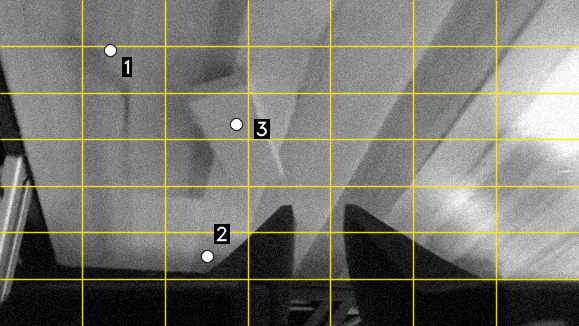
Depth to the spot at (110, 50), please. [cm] 15
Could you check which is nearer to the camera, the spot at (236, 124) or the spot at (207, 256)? spot at (236, 124)
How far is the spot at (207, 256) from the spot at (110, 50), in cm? 18
